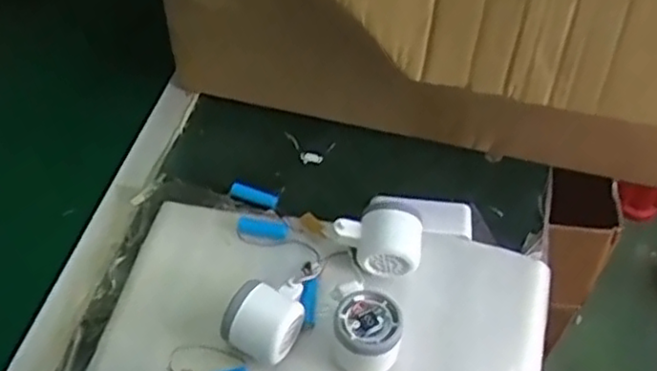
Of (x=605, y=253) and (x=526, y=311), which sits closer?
(x=526, y=311)

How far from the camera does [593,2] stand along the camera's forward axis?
1.738ft

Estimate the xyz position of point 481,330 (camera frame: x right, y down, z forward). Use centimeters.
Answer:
(13.6, 12.8, 61.5)

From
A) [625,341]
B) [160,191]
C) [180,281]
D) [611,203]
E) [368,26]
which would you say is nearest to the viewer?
[368,26]

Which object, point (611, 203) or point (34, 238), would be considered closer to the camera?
point (34, 238)

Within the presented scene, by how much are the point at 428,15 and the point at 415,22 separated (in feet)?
0.038

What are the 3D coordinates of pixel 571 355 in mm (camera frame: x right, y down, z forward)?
(448, 312, 1275)

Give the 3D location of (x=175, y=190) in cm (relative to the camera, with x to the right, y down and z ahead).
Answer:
(-15.8, 0.5, 71.9)

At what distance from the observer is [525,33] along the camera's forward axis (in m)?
0.555

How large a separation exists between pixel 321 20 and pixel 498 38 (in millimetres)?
154

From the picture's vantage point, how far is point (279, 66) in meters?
0.710

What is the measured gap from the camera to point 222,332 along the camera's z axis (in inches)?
23.13

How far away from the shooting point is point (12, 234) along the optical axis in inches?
29.15

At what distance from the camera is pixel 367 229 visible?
2.099 ft

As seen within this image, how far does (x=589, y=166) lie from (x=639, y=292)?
676mm

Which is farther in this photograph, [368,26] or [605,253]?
[605,253]

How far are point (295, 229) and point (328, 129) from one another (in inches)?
5.29

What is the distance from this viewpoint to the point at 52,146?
75.3 centimetres

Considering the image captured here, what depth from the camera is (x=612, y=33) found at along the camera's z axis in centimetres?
53.4

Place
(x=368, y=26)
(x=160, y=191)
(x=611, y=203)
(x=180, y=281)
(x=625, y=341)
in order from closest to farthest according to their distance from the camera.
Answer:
1. (x=368, y=26)
2. (x=180, y=281)
3. (x=160, y=191)
4. (x=611, y=203)
5. (x=625, y=341)

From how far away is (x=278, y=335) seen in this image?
58.1 cm

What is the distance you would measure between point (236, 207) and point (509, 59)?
0.307 metres

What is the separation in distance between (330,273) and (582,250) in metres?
0.457
